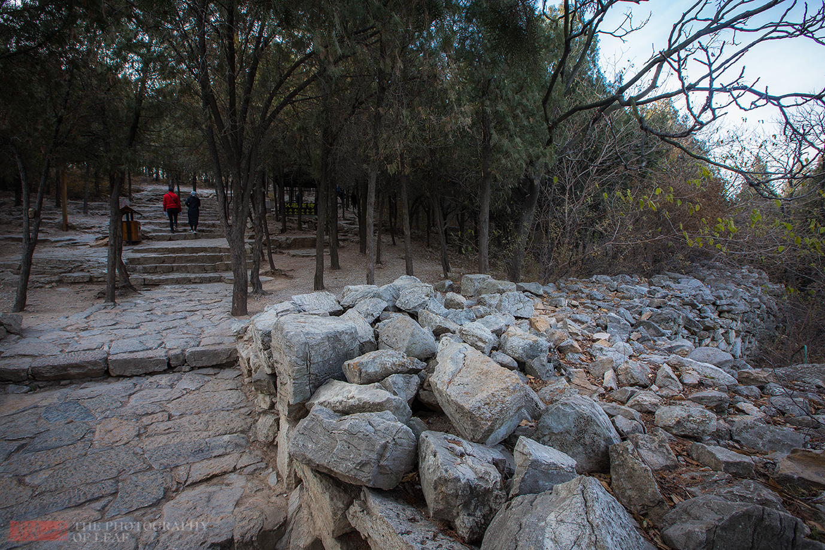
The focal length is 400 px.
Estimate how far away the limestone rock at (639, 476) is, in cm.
193.6
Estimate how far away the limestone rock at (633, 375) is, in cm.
347.5
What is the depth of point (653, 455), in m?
2.227
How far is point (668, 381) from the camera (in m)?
3.369
